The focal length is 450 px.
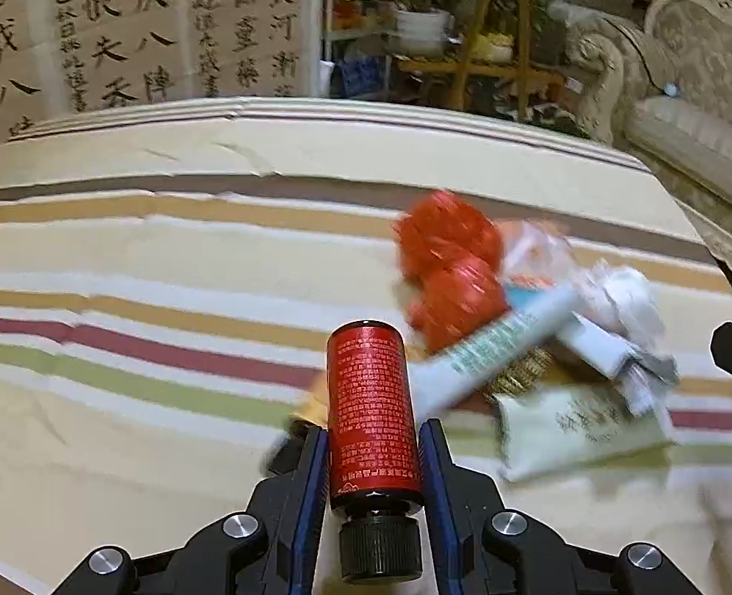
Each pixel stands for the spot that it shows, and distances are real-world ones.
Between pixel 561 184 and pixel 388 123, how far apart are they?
16.5 cm

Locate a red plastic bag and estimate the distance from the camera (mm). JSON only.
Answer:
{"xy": [449, 275], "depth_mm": 194}

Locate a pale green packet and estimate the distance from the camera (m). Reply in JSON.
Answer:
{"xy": [579, 422], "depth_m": 0.161}

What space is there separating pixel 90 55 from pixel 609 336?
0.956 meters

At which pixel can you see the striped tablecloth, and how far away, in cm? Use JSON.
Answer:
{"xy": [74, 246], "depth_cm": 24.8}

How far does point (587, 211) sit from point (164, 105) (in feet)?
1.480

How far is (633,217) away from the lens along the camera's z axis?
0.995ft

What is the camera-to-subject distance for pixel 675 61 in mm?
1508

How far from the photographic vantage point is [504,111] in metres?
1.337

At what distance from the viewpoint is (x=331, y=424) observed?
0.378ft

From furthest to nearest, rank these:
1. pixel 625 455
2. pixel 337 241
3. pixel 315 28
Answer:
pixel 315 28 → pixel 337 241 → pixel 625 455

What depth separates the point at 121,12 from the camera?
2.164 feet

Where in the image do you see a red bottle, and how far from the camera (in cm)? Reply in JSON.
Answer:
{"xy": [370, 415], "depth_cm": 11.1}

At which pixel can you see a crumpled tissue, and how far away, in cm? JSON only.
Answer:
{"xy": [623, 305], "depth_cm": 18.2}

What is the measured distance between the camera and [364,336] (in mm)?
127

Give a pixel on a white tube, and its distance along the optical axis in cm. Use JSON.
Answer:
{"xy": [484, 349], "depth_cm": 17.3}

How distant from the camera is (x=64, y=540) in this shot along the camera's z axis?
121 millimetres

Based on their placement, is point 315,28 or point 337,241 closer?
point 337,241

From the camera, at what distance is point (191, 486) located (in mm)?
145

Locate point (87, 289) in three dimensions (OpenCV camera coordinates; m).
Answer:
(-0.157, -0.007, 0.219)

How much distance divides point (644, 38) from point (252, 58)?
4.891 ft

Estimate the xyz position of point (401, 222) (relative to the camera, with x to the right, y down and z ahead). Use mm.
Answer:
(17, -37, 220)

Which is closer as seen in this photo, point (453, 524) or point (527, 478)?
point (453, 524)
